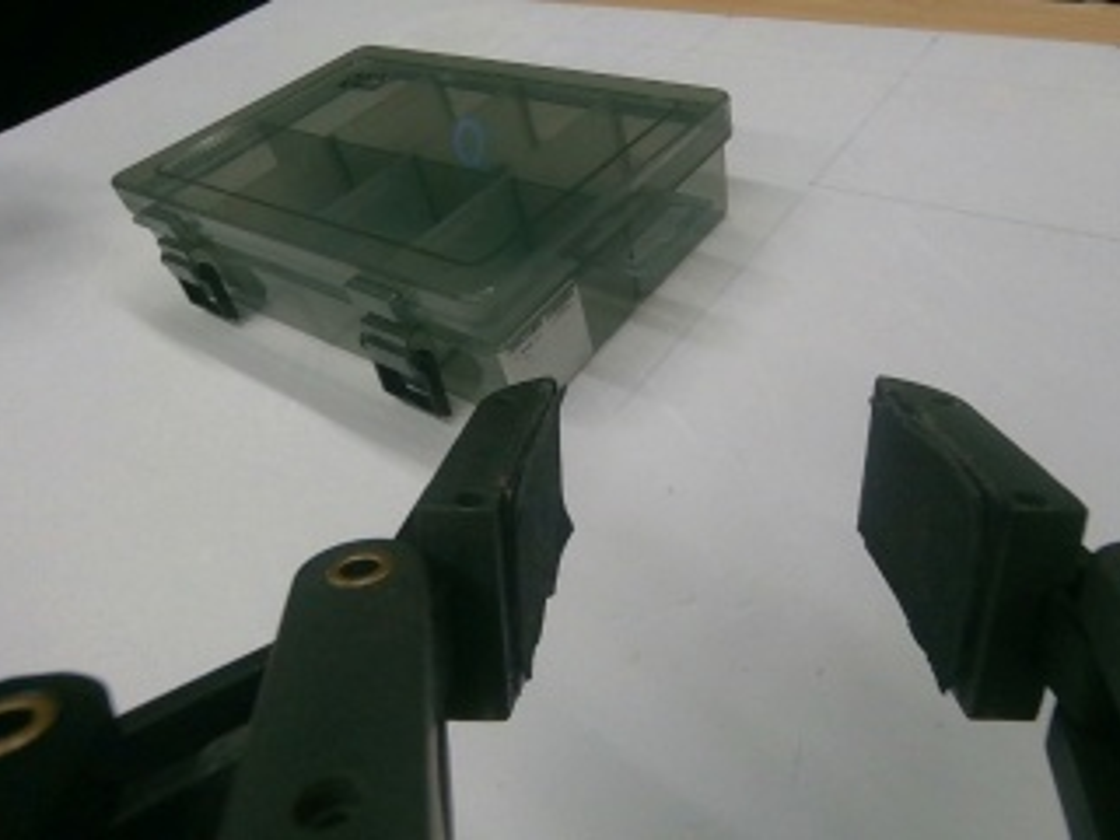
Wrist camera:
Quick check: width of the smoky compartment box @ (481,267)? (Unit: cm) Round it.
21
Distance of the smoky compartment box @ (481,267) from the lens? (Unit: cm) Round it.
20
